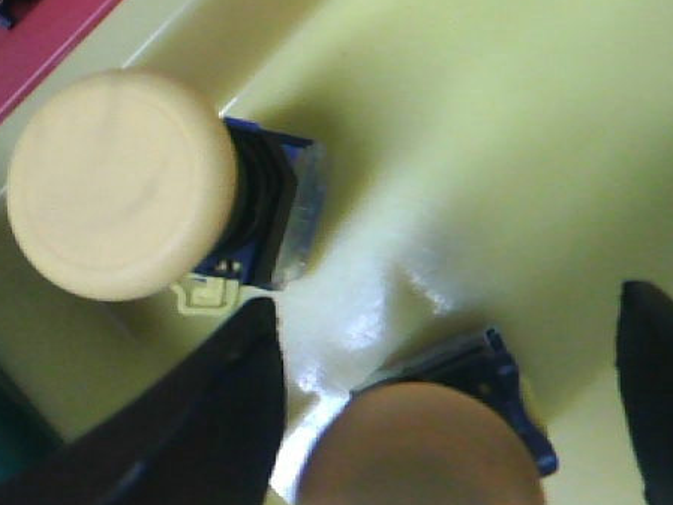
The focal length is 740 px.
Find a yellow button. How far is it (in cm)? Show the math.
Position in the image: (122, 177)
Endpoints: (37, 267), (204, 100)
Span in pixels = √((204 - 37)² + (267 - 100)²) = 236 px
Physical span ≈ 3.8 cm
Distance from the camera = focal length · physical span / span in pixels = 740 · 3.8 / 236 = 11.9 cm
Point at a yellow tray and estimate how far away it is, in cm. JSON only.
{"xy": [594, 45], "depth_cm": 19.3}
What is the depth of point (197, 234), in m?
0.12
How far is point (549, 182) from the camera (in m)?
0.19
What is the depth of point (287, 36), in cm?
20.0
